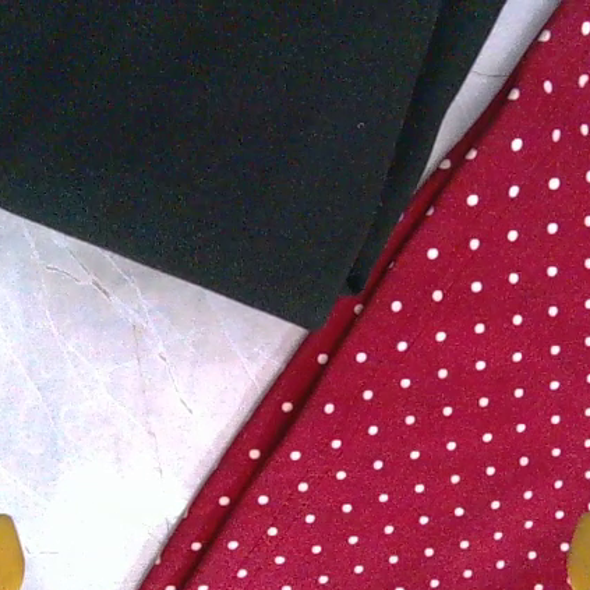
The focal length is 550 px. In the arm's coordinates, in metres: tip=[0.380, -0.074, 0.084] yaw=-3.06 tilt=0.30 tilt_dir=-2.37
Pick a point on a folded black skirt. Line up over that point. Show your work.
Folded black skirt: at (159, 126)
Going straight down, the gripper lands at: (239, 402)
Gap right in the picture ≈ -0.017 m
Gap up in the picture ≈ 0.071 m
Picture right, in the arm's axes = (cos(yaw), sin(yaw)) = (cos(-3.06), sin(-3.06)) = (-0.997, -0.082)
Picture up, in the arm's axes = (-sin(yaw), cos(yaw)) = (0.082, -0.997)
Move = gap right × picture right + gap up × picture up = -0.017 × (-0.997, -0.082) + 0.071 × (0.082, -0.997) = (0.023, -0.069) m
New position = tip + move = (0.380, -0.074) + (0.023, -0.069) = (0.403, -0.143) m
Length of the move = √(0.023² + (-0.069)²) = 0.073 m
Lined up already (within 0.02 m)? 0.073 ≥ 0.02, so no
